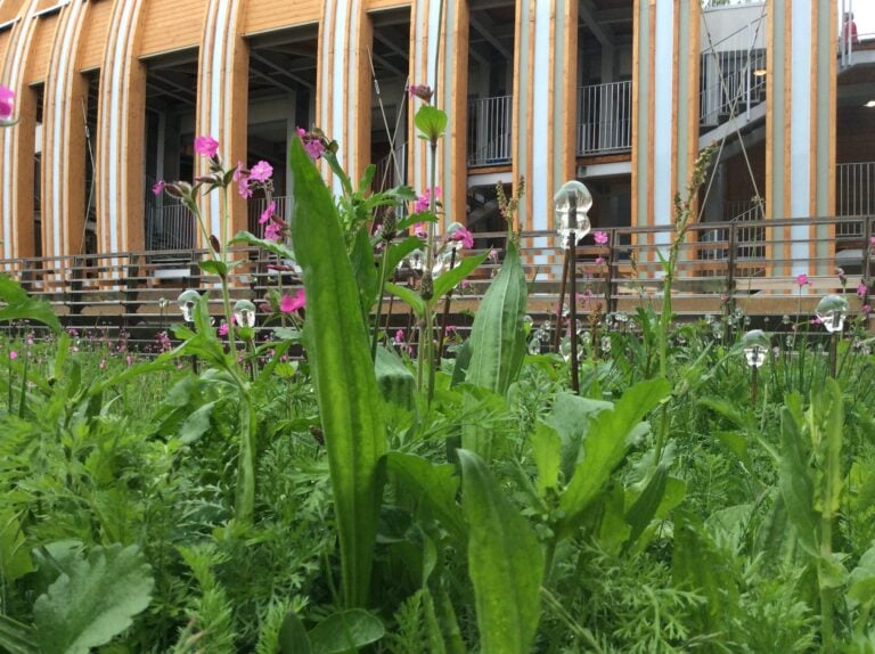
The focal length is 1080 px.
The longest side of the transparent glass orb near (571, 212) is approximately 70 mm.
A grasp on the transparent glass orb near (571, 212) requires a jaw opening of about 36 mm.
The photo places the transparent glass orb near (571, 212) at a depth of 1129 mm.
